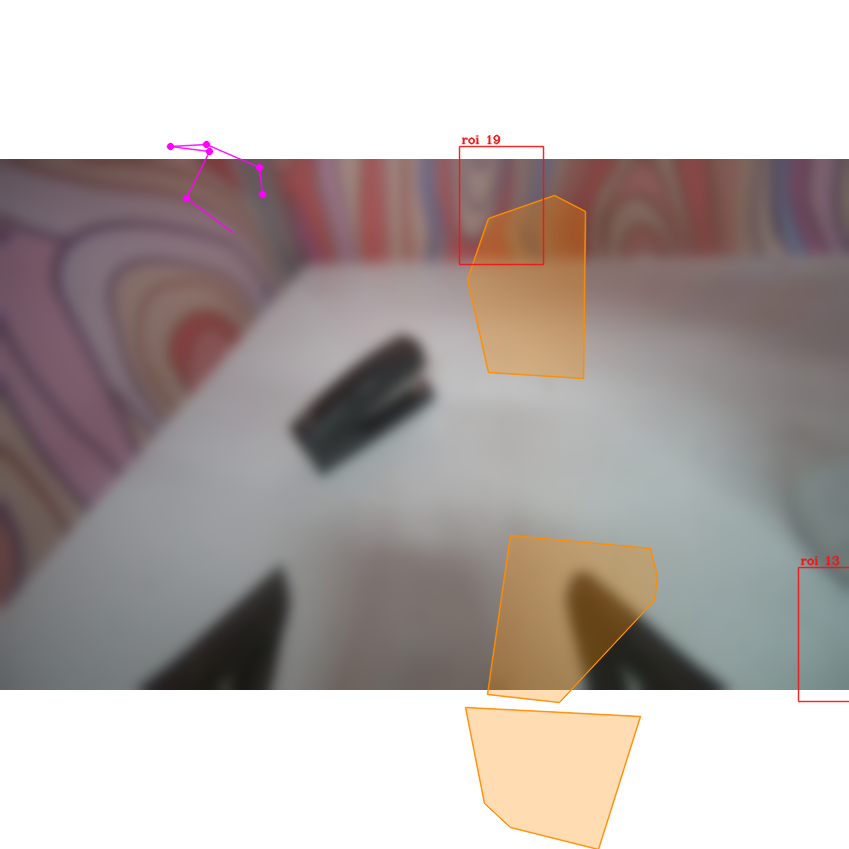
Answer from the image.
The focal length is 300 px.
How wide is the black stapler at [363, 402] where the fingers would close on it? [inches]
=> 1.9
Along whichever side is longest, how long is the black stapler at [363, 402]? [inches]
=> 3.8
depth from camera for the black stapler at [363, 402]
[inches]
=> 7.6
